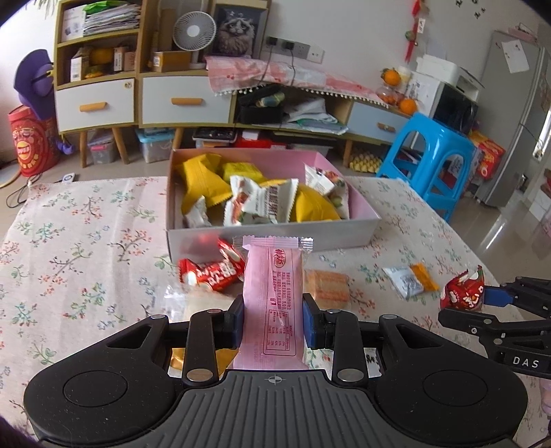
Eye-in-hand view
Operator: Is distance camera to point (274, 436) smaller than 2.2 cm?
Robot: No
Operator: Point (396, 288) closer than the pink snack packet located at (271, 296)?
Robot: No
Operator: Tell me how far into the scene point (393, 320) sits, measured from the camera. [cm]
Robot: 9.1 cm
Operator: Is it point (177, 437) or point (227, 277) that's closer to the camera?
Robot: Point (177, 437)
